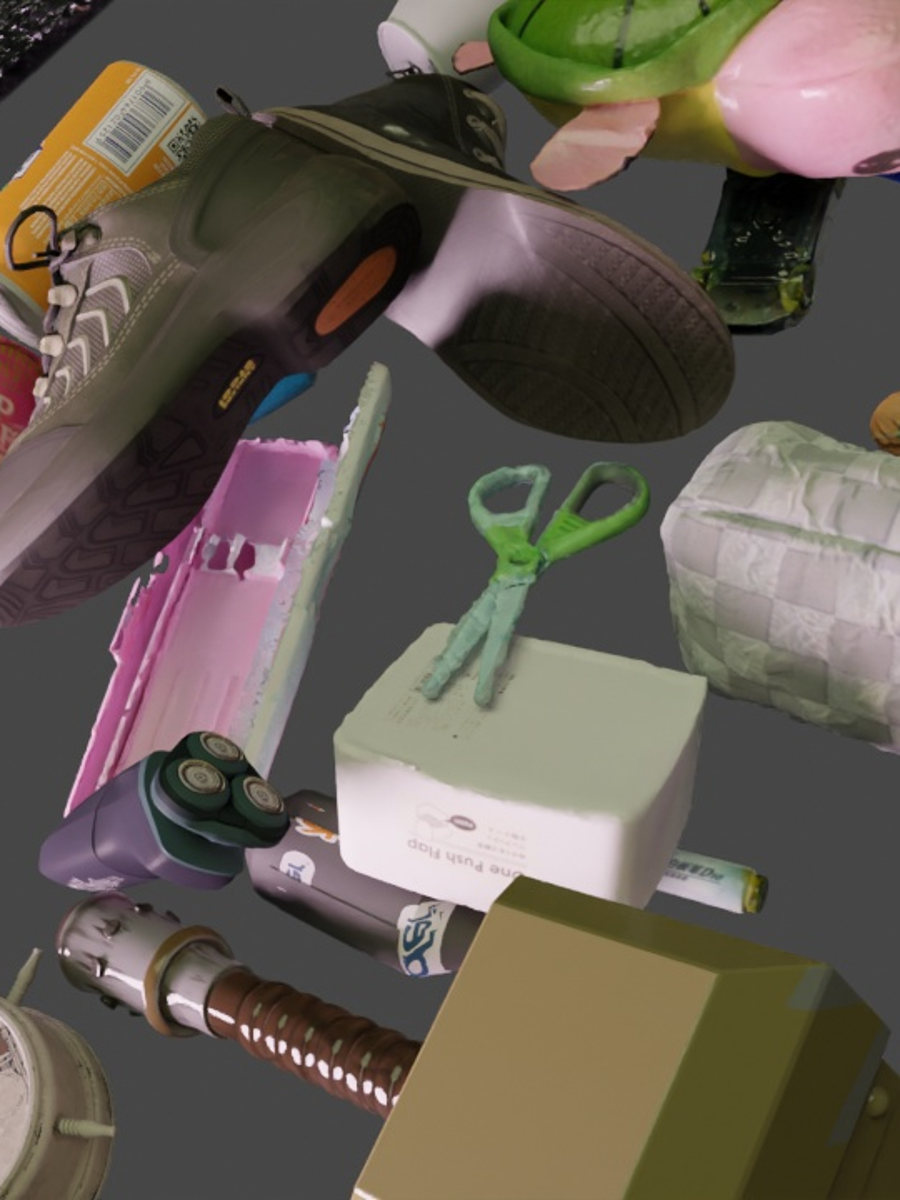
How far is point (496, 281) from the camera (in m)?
0.61
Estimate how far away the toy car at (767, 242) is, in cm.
63.7
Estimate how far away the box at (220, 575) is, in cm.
62.3
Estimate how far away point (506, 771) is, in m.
0.49
